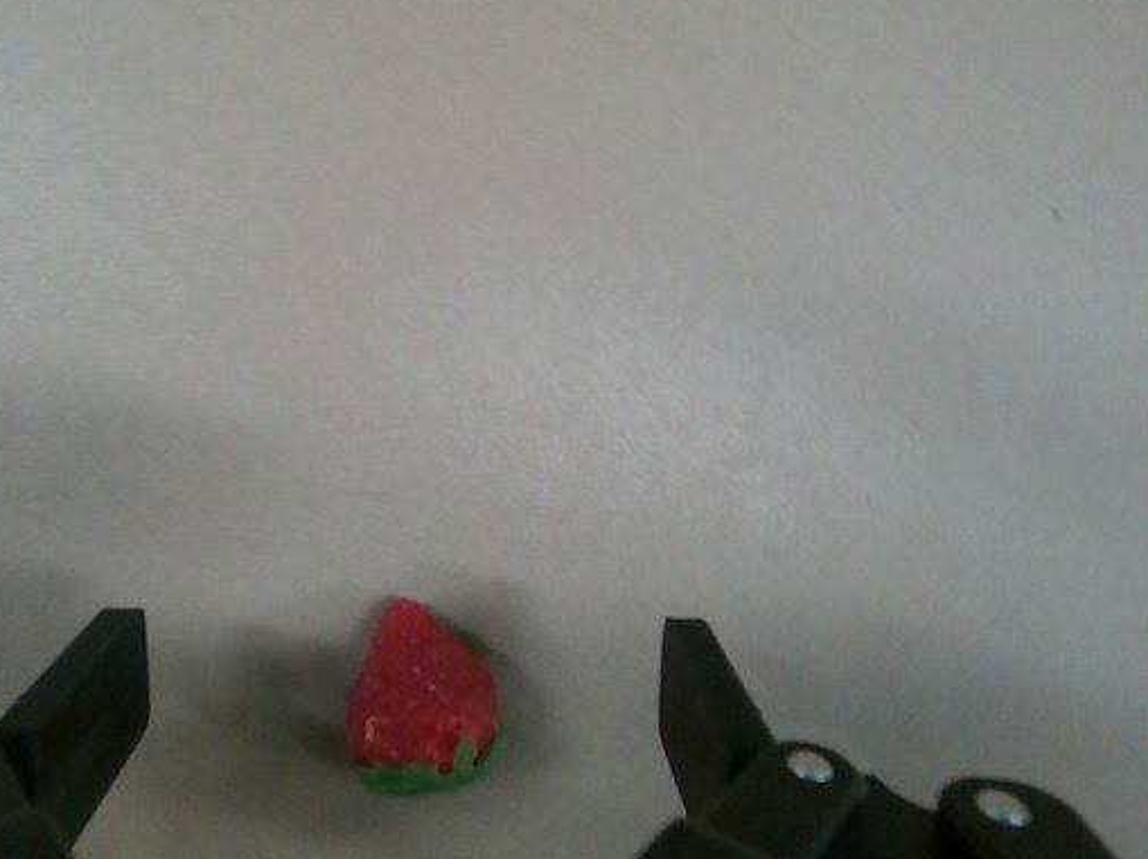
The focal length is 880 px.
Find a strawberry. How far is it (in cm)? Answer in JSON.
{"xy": [425, 697], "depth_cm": 16.9}
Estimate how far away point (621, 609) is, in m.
0.195
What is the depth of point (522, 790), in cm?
18.7
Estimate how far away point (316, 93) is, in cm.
19.6
